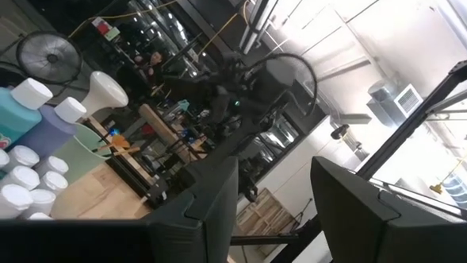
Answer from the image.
| the teal tall bottle at pixel [21, 100] distance from fingertips | 29.7 centimeters |
